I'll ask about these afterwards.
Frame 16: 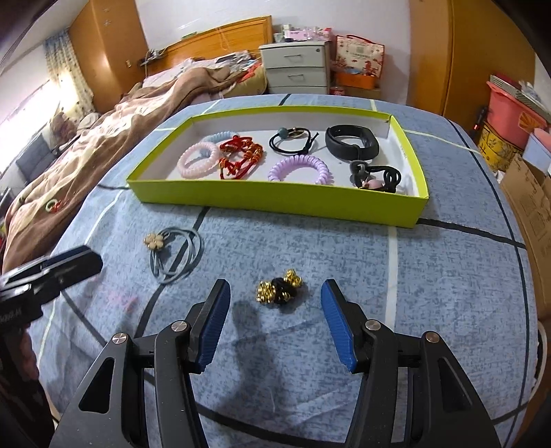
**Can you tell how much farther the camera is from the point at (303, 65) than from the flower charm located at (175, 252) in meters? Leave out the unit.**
0.806

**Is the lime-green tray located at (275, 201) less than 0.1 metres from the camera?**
No.

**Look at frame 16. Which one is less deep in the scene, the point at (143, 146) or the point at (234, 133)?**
point at (234, 133)

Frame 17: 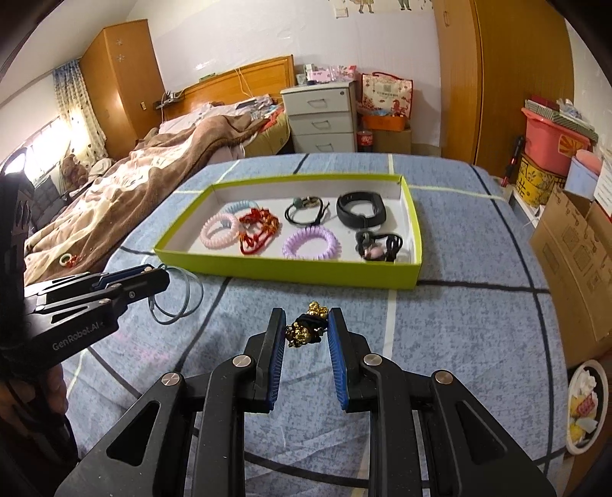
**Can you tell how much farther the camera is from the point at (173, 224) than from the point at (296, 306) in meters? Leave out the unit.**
0.071

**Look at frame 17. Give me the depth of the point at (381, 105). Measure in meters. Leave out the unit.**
1.263

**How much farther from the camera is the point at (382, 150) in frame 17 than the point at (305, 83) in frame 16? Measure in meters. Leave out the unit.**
0.376

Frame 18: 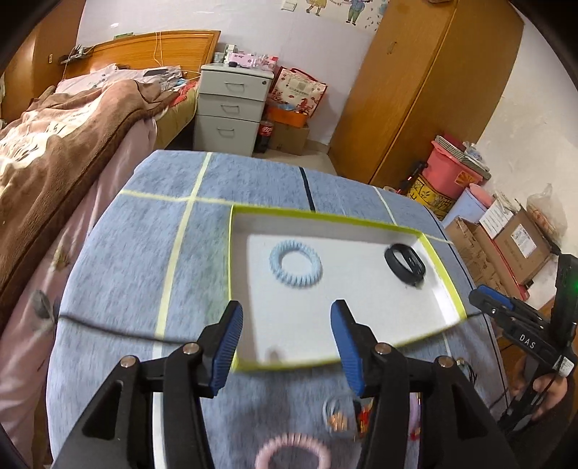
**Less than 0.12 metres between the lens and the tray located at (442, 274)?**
No.

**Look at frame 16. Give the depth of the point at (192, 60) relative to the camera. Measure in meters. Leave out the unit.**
1.303

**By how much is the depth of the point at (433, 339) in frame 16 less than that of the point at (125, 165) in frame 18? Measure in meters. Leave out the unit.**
0.388

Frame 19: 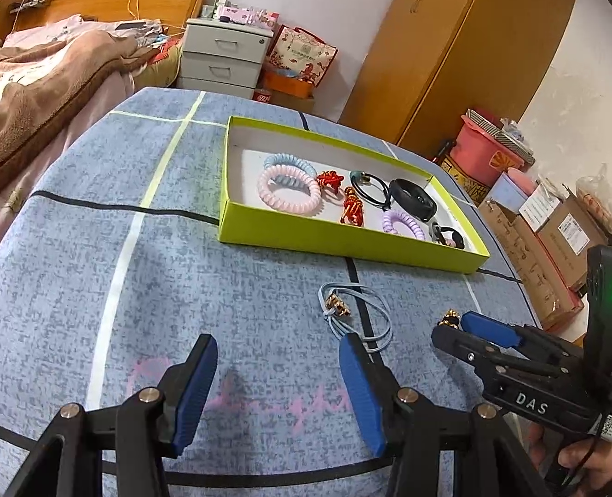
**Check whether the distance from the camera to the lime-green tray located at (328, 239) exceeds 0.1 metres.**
Yes.

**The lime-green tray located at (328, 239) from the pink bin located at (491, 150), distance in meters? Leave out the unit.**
1.103

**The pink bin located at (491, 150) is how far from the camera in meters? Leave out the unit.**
0.916

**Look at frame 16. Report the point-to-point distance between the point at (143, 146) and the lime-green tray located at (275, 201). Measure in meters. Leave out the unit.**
0.314

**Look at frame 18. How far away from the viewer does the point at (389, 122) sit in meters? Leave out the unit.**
0.903

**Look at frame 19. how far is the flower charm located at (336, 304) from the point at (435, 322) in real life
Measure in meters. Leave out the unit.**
0.104

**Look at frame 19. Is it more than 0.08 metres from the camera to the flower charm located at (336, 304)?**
Yes.

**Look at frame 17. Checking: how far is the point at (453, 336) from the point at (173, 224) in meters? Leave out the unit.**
0.321

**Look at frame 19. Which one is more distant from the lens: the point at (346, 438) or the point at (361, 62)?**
point at (361, 62)

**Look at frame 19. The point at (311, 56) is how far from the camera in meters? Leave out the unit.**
1.347

